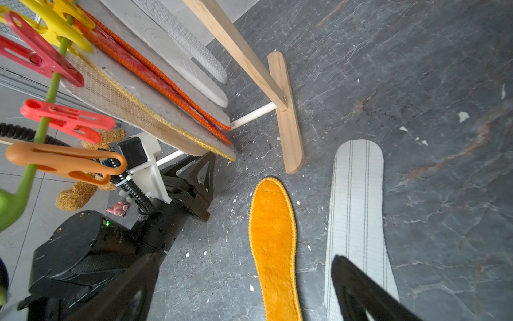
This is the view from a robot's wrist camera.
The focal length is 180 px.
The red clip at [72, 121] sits 0.158 metres from the gripper's fingertips.
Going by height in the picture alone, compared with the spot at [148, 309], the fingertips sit higher.
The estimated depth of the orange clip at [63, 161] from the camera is 0.119 metres.
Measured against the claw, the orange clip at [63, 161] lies left.
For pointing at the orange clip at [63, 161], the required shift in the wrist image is up.
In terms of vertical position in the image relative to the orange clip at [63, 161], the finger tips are further down.
